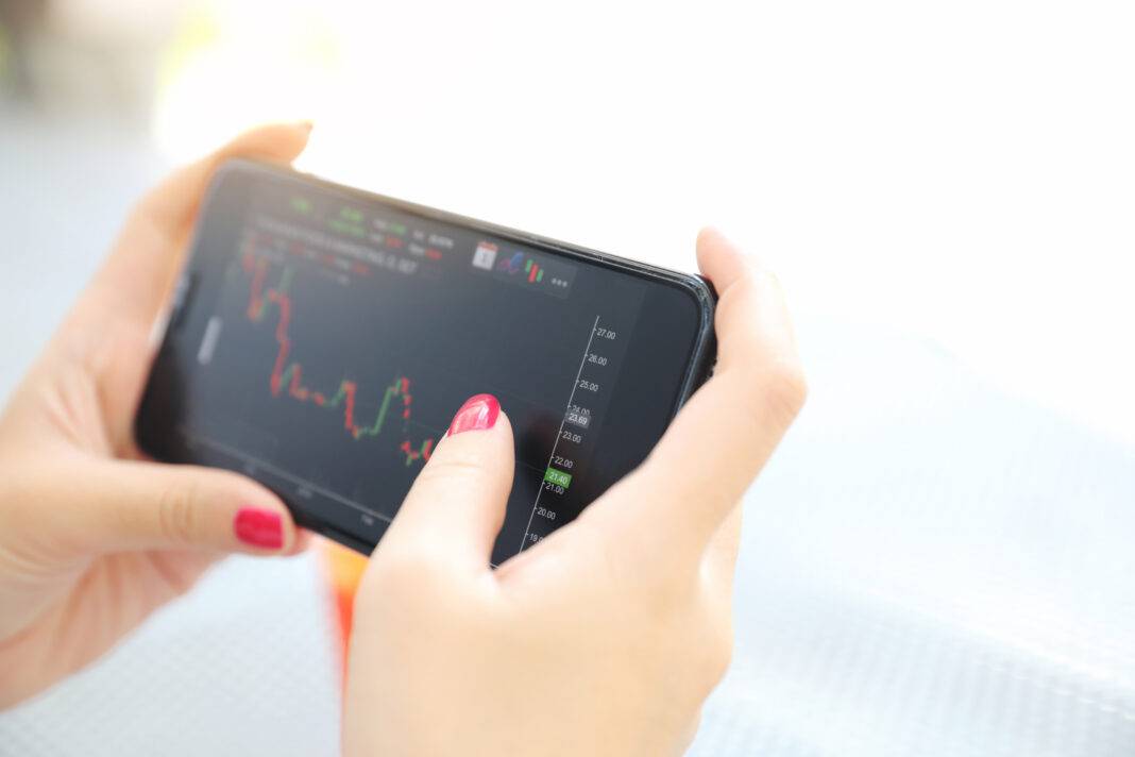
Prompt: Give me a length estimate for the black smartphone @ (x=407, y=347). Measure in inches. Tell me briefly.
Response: 5.5 in, roughly.

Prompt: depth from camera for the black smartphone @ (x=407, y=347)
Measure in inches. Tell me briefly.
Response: Depth: 11.8 in.

